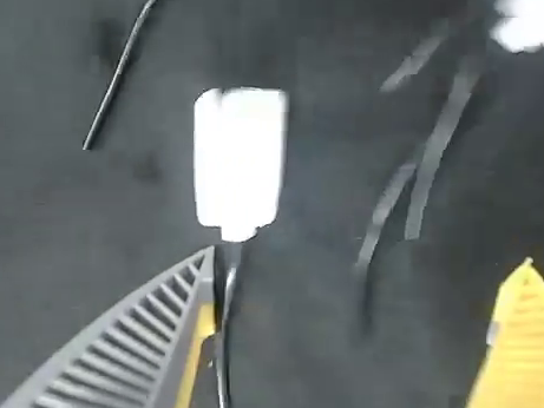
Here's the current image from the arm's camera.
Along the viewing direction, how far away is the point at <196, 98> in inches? 8.6
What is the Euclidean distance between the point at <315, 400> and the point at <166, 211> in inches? 4.4
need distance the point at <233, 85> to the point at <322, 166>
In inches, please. 1.9
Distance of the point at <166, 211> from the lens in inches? 9.4
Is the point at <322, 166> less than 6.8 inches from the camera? No
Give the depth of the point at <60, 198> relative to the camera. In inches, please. 9.6
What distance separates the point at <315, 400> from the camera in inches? 10.0
